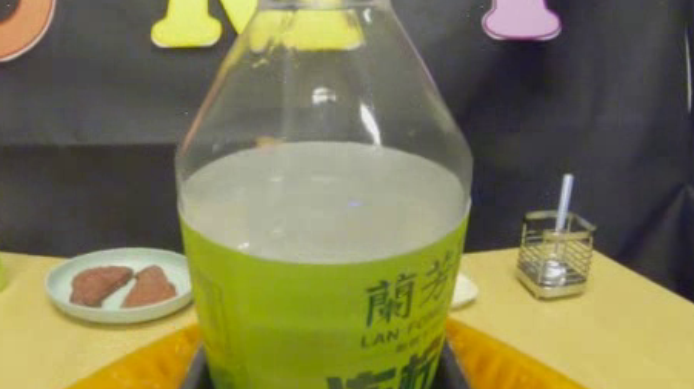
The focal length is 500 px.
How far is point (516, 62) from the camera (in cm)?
77.9
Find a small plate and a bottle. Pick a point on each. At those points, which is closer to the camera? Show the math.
Small plate: pixel (131, 256), depth ≈ 64.1 cm
Bottle: pixel (322, 156), depth ≈ 8.9 cm
Compare the depths: 8.9 < 64.1
Closer to the camera: bottle
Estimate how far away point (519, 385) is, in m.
0.10
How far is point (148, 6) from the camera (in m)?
0.75
